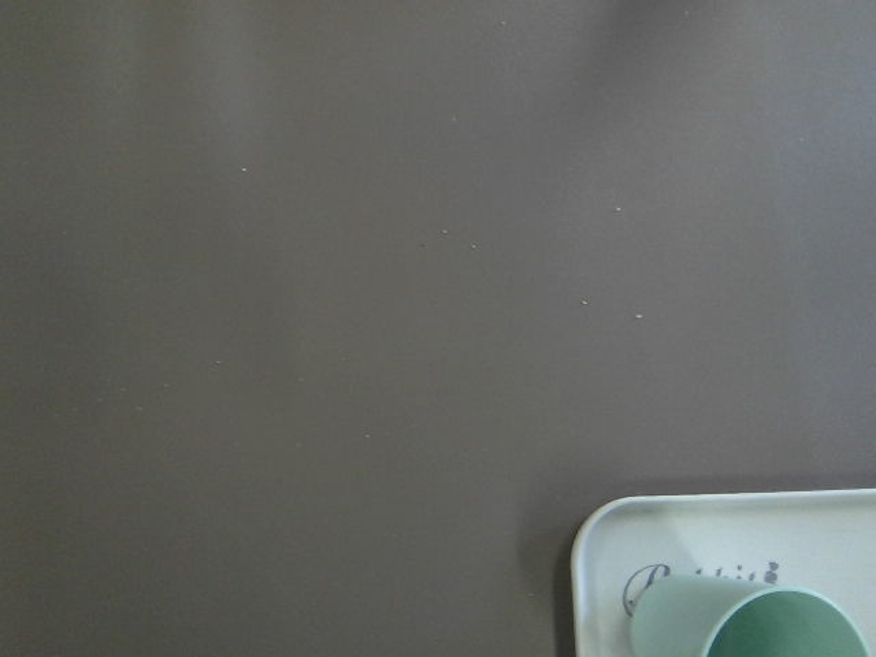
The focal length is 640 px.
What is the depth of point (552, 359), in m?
0.339
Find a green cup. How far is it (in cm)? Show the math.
Location: (689, 615)
Edge pixels: (633, 615), (846, 615)
Apparent size = 846 - 633 = 213 px
Actual size ~ 9.3 cm
Distance = focal length * actual size / apparent size = 640 * 9.3 / 213 = 27.9 cm
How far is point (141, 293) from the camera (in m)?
0.316
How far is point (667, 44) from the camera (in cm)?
38.2
